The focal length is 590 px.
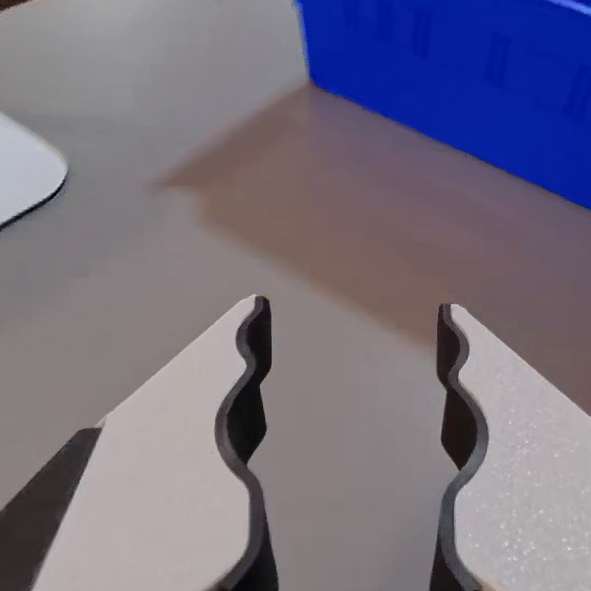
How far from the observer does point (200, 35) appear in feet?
1.540

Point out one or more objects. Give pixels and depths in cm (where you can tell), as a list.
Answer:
- grey table (116, 386)
- empty blue bin (561, 42): 28.0 cm

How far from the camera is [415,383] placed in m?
0.261

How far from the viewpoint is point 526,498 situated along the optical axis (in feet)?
0.247

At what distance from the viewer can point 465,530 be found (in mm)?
71

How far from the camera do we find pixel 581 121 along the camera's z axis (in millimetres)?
300

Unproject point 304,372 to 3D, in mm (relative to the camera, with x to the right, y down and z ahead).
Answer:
(6, 37, 268)

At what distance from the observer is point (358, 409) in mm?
253

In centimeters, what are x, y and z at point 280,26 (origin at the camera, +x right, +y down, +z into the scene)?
(-0.6, -19.6, 47.6)

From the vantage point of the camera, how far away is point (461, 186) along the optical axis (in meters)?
0.350

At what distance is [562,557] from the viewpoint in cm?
6.6
